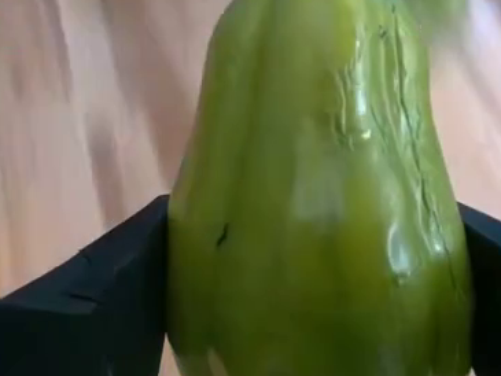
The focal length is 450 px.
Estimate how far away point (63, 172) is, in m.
0.316
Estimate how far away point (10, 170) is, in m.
0.313
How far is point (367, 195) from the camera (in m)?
0.070
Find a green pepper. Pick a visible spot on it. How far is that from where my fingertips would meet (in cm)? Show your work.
Where the fingertips would meet: at (318, 218), depth ≈ 10.9 cm
Green pepper: at (317, 180), depth ≈ 7.0 cm
Forward = object depth − fingertip depth = 7.0 − 10.9 = -3.9 cm
Right of the fingertips ≈ -0.4 cm
Down from the fingertips ≈ -1.3 cm
Total distance = √(forward² + right² + down²) = √((-3.9)² + (-0.4)² + (-1.3)²) = 4.1 cm
